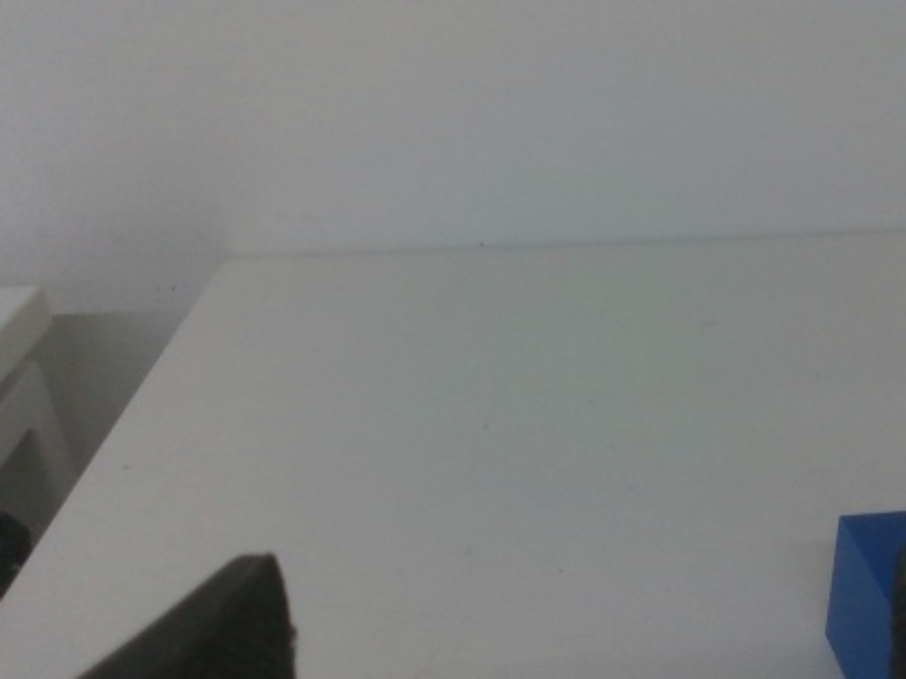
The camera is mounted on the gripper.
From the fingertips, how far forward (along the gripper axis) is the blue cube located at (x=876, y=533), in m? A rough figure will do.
0.16 metres
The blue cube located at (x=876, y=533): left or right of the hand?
right
